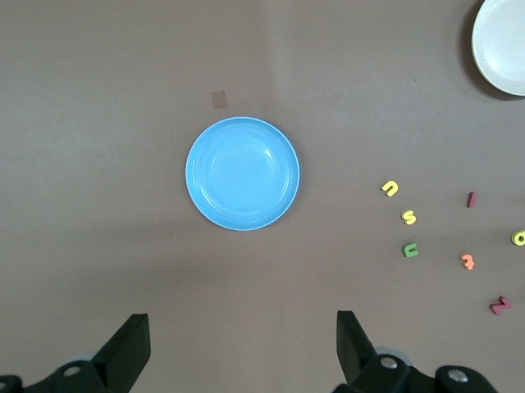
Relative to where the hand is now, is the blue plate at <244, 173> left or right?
left

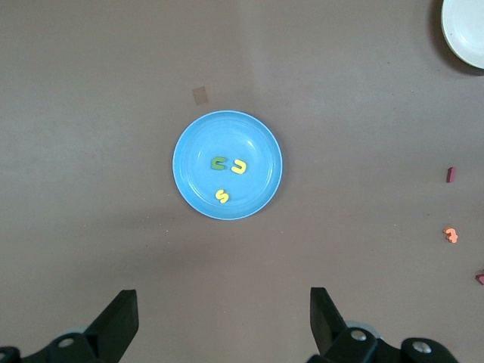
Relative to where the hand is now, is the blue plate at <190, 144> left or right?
left

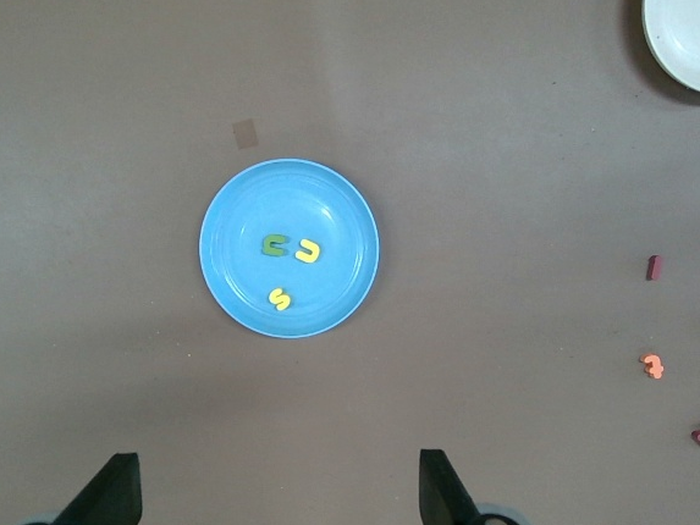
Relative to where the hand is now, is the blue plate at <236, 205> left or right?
left

